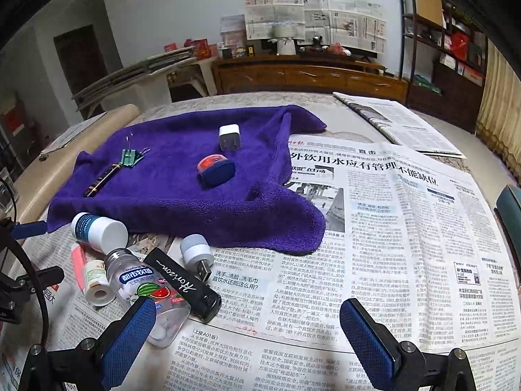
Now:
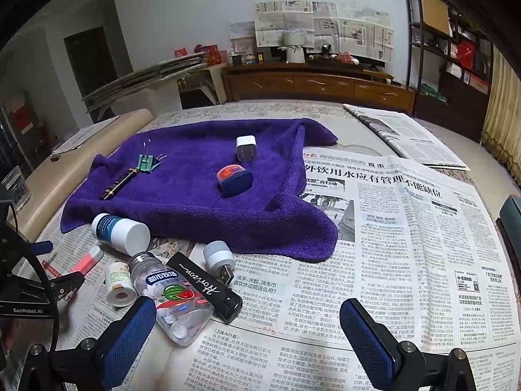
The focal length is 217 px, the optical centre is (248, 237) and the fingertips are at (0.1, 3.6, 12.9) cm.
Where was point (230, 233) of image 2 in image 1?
[207, 226]
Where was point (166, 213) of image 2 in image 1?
[143, 207]
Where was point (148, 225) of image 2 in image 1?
[124, 221]
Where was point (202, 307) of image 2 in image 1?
[178, 306]
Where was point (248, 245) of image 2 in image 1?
[226, 238]
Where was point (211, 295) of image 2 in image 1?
[187, 293]
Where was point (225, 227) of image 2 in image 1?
[202, 219]
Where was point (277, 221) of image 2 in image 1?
[257, 211]
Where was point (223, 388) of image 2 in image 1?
out of view
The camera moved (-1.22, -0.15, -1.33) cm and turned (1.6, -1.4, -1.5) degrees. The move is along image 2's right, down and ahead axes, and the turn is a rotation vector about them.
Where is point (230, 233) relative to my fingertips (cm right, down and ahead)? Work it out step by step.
In image 1: (207, 226)
Lens distortion: small
With the camera's turn undone = (207, 226) rotated by (-1.6, 1.4, 1.5) degrees = (213, 231)
Disparity in x = 213 - 230 = -17 px
Pixels from centre = 213 - 248 = -35 px
Depth = (focal length · move right - pixels from centre · move ahead) / disparity = (217 · (-1.22) - (-35) · (-1.33)) / (-17) = (-264.74 - 46.55) / (-17) = -311.29 / (-17) = 18.3 cm
Right of the camera = (x - centre x) · depth / focal length = (230 - 248) · 18.3 / 217 = -1.5 cm
Down from the camera = (y - centre y) · depth / focal length = (233 - 237) · 18.3 / 217 = -0.3 cm
Offset = (right, down, depth) - fingertips = (-1.5, -0.3, 18.3) - (0.1, 3.6, 12.9) = (-1.6, -3.9, 5.4) cm
Would the fingertips close on that exact spot? no
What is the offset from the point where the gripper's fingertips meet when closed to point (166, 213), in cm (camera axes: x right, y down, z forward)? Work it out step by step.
In image 1: (143, 207)
Lens distortion: too large to triangulate
Depth by eye ≈ 19.1 cm
Right of the camera ≈ -7.6 cm
Down from the camera ≈ -2.3 cm
Offset = (right, down, depth) - fingertips = (-7.6, -2.3, 19.1) - (0.1, 3.6, 12.9) = (-7.7, -5.9, 6.2) cm
Would the fingertips close on that exact spot? no
